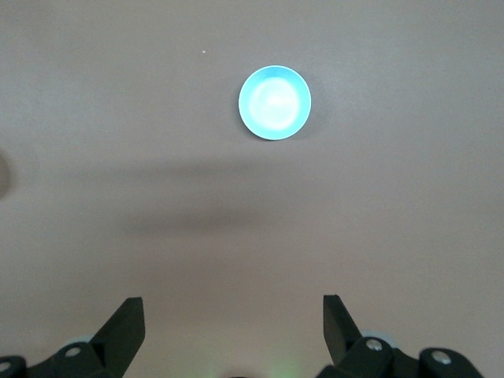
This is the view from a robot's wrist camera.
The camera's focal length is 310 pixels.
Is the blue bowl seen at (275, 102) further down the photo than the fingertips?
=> no
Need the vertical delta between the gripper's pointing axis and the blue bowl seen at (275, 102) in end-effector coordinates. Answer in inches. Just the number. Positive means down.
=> -6.7
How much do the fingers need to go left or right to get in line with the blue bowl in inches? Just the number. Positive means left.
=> -2.1
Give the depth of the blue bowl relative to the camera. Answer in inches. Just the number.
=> 21.4
